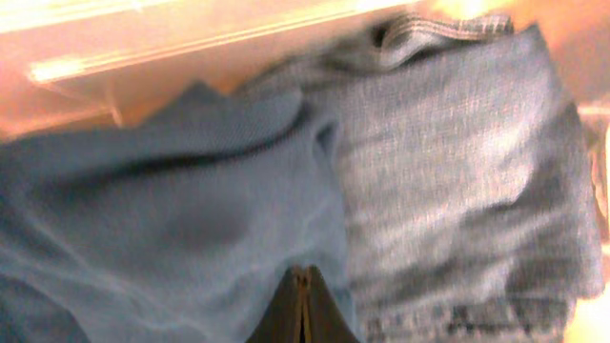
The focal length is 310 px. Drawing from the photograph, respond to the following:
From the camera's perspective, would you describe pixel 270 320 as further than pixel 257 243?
No

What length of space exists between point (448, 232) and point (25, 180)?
0.730 feet

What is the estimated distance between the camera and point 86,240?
0.133 metres

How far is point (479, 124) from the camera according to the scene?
0.170 metres

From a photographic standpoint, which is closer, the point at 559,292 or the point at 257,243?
the point at 257,243

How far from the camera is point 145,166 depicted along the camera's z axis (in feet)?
0.465

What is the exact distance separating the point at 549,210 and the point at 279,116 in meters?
0.177

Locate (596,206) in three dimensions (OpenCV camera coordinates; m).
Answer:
(0.182, 0.021, 0.192)

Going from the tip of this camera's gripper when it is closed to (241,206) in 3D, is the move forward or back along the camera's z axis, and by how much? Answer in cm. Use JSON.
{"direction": "forward", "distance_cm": 5.2}

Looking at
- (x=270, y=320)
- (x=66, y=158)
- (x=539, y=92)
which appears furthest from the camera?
(x=539, y=92)

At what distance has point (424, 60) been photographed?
0.507 ft

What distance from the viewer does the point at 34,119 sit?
0.201 metres

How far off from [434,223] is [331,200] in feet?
0.230

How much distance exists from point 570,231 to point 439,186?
0.089 meters

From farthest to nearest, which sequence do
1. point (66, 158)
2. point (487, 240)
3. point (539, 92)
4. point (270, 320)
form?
point (487, 240)
point (539, 92)
point (66, 158)
point (270, 320)

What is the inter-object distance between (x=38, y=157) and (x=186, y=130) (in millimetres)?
62

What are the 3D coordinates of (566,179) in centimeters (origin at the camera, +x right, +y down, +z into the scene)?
(16.1, 0.4, 18.9)

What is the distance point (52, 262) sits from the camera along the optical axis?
13.8 cm

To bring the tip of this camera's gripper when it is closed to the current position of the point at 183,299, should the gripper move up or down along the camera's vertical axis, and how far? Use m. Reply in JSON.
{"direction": "down", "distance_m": 0.027}

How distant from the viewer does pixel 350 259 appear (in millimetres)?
189

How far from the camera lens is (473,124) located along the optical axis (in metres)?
0.169

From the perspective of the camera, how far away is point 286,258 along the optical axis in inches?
6.55

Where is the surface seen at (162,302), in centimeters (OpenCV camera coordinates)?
(-6.8, 6.2, 14.5)

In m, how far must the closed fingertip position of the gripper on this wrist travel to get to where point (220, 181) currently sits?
0.069

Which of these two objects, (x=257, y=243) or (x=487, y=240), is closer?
(x=257, y=243)

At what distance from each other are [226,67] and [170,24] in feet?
0.141

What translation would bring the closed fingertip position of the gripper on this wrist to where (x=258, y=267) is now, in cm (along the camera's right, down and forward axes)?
(-2.3, 1.5, 6.4)
